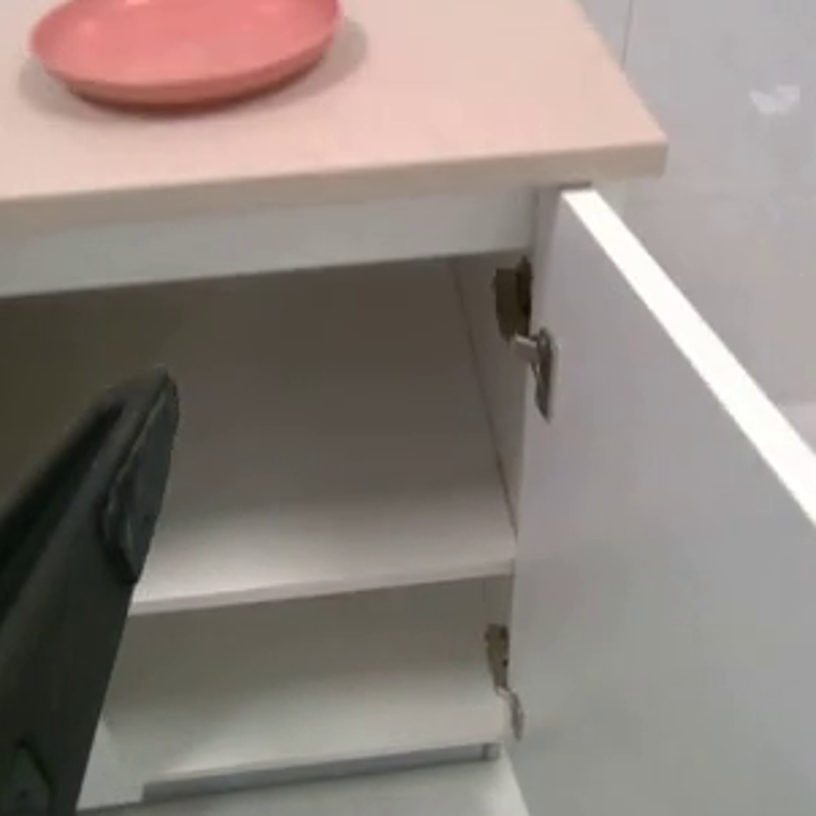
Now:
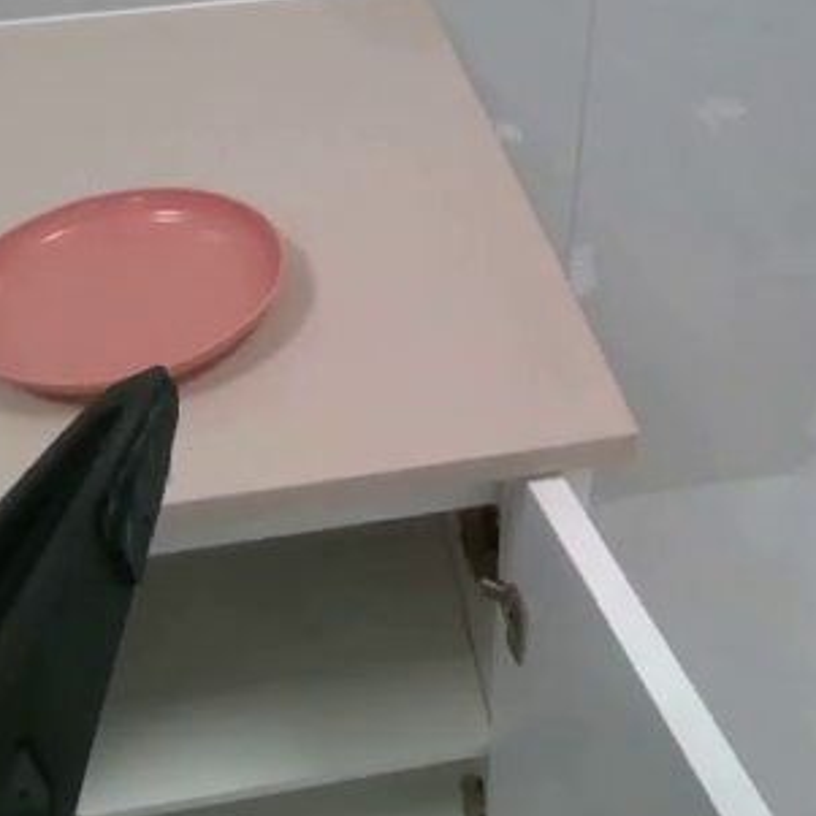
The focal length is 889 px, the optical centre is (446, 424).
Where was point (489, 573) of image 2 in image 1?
[521, 329]
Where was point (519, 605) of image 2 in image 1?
[549, 347]
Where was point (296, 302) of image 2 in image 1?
[349, 55]
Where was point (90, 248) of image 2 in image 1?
[160, 18]
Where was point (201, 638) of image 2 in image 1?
[242, 462]
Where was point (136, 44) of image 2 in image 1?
out of view
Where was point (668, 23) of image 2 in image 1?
out of view
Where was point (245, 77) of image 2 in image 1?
out of view
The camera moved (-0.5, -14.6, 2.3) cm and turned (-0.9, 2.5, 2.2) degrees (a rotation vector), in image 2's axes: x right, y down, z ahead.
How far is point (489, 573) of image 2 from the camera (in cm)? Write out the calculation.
In image 1: (521, 329)
Lens distortion: small
Without the rotation = (521, 329) rotated by (0.9, -2.5, -2.2) degrees = (478, 313)
Parallax in y = 313 − 573 = -260 px
Pixels from centre = 313 − 424 = -111 px
Depth = (focal length × move down − pixels from centre × move ahead) ÷ parallax = (889 × (-14.6) − (-111) × 2.3) ÷ (-260) = (-12979.4 − (-255.3)) ÷ (-260) = -12724.1 ÷ (-260) = 48.9 cm
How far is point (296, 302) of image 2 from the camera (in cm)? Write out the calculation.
In image 1: (349, 55)
Lens distortion: small
Without the rotation = (349, 55) rotated by (0.9, -2.5, -2.2) degrees = (294, 41)
Parallax in y = 41 − 302 = -261 px
Pixels from centre = 41 − 424 = -383 px
Depth = (focal length × move down − pixels from centre × move ahead) ÷ parallax = (889 × (-14.6) − (-383) × 2.3) ÷ (-261) = (-12979.4 − (-880.9)) ÷ (-261) = -12098.5 ÷ (-261) = 46.4 cm
